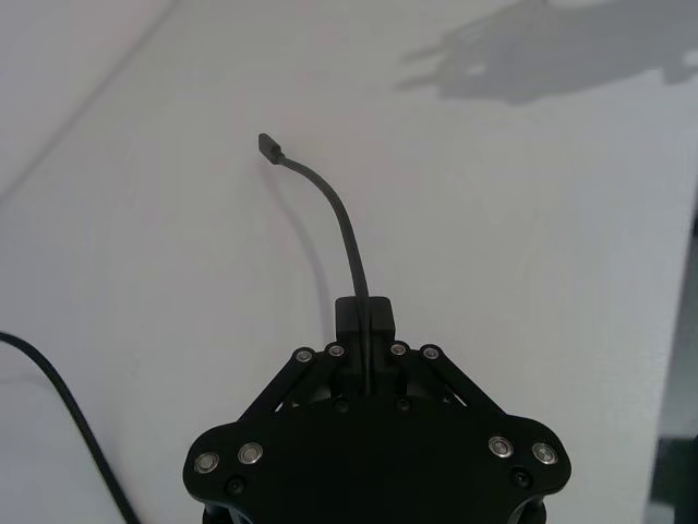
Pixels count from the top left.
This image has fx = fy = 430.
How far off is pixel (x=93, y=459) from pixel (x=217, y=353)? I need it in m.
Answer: That's roughly 0.088 metres.
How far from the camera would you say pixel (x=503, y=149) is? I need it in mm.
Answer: Looks like 274 millimetres.
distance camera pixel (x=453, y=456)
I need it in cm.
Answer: I'd estimate 10.1 centimetres.
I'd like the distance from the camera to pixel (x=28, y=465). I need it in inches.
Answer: Roughly 9.8 inches from the viewpoint.
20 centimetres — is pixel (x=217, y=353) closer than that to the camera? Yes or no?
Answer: no
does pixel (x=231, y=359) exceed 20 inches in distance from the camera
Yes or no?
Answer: no
